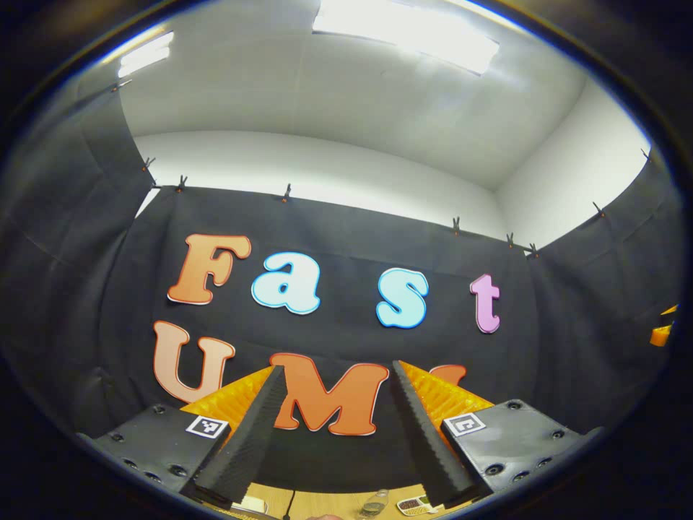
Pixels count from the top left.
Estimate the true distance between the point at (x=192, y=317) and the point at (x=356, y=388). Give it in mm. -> Somewhere around 236 mm.
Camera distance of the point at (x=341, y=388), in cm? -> 24.0 cm or so.
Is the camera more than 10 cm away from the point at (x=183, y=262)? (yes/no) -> yes
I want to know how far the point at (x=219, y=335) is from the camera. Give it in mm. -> Approximately 240 mm.
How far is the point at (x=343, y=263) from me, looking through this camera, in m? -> Looks like 0.297 m.
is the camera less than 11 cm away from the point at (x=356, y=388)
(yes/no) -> no
